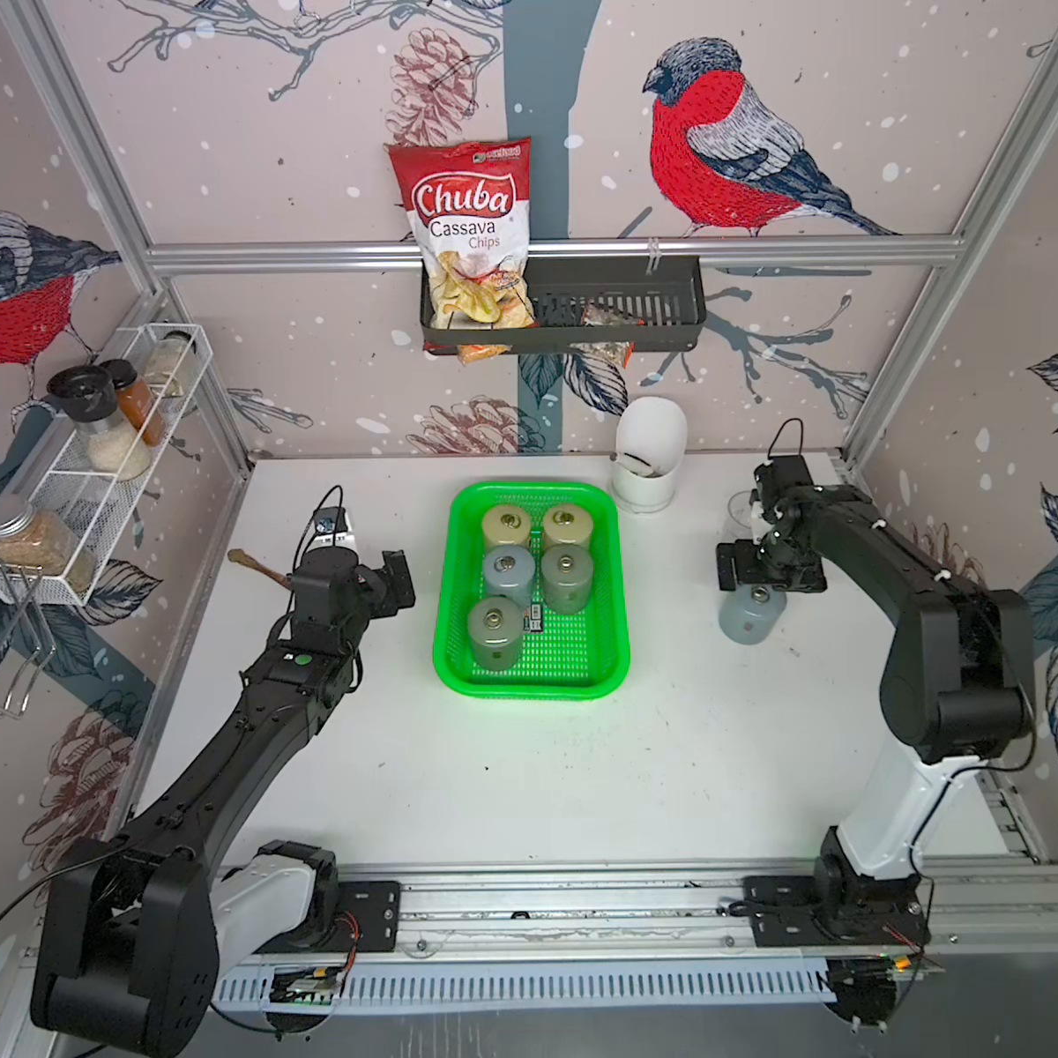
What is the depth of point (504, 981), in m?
0.710
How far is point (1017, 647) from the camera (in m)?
0.507
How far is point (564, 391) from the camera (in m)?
1.185
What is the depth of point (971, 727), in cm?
50.6
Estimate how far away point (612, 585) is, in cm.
93.2
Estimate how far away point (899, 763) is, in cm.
55.7
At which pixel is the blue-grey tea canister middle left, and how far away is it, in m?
(508, 570), 0.951 m
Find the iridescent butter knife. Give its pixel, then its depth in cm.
(234, 555), 108.2 cm
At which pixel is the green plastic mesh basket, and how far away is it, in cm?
(458, 585), 93.4 cm
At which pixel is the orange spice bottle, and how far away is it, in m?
(137, 402), 0.765 m
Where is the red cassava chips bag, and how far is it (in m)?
(476, 249), 0.854 m
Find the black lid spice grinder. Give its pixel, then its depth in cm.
(110, 443), 74.7 cm
